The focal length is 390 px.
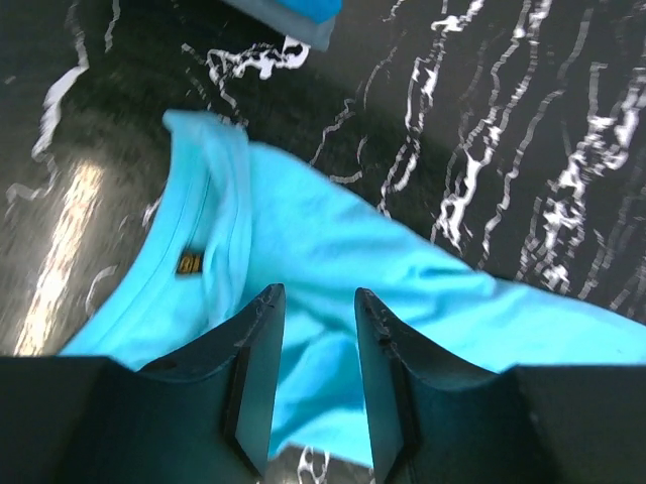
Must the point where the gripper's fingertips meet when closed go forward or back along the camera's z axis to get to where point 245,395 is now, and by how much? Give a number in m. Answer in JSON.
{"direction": "back", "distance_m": 0.068}

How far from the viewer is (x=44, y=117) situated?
19.1cm

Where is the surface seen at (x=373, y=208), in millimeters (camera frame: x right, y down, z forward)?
(33, -25, 263)

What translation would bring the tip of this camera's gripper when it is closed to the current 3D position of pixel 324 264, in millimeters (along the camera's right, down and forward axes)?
(2, -7, 102)

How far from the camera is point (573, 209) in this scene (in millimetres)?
329

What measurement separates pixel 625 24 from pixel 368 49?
221 mm

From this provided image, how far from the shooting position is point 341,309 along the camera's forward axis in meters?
0.256

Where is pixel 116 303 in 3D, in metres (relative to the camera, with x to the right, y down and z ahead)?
(-0.116, 0.032, 0.218)

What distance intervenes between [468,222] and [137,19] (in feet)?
0.801

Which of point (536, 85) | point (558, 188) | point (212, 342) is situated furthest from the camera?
point (558, 188)

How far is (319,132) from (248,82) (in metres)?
0.050

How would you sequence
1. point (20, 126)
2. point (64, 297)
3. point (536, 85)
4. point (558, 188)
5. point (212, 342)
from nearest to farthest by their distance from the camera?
point (212, 342), point (20, 126), point (64, 297), point (536, 85), point (558, 188)

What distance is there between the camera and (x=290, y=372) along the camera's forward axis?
25.3cm

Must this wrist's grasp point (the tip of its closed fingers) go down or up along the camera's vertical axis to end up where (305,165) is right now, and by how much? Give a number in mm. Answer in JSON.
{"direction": "up", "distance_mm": 66}

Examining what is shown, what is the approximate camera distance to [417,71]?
252mm

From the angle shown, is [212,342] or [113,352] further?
[113,352]

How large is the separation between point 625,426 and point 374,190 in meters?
0.236

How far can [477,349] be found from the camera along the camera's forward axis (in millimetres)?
294

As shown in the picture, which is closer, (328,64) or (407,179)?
(328,64)

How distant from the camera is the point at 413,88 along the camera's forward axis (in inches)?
9.99

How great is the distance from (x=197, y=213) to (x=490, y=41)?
0.225 meters

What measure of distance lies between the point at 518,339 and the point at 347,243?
0.164 metres

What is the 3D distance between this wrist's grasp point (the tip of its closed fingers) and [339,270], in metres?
0.107

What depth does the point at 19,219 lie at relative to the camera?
0.197 metres

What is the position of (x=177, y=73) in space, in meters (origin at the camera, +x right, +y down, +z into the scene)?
(-0.078, -0.091, 0.206)

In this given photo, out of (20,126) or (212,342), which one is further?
(20,126)

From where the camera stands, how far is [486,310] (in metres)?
0.288
